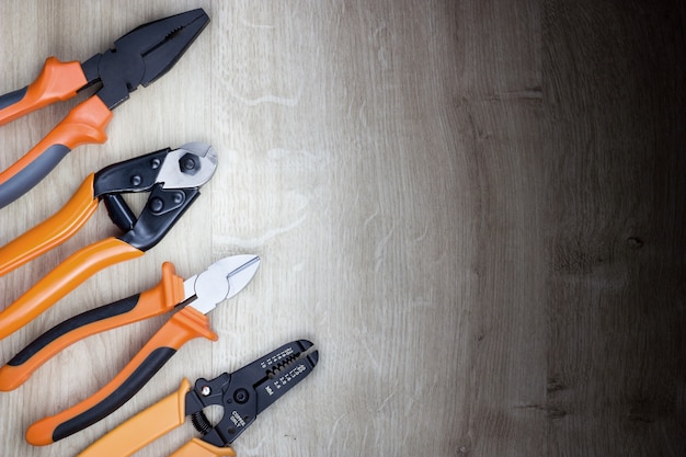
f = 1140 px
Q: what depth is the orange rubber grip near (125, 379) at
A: Approx. 25.0 in.
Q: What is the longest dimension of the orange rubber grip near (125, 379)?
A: Approx. 4.7 in.
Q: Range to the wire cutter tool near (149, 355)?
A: Approx. 25.2 in.
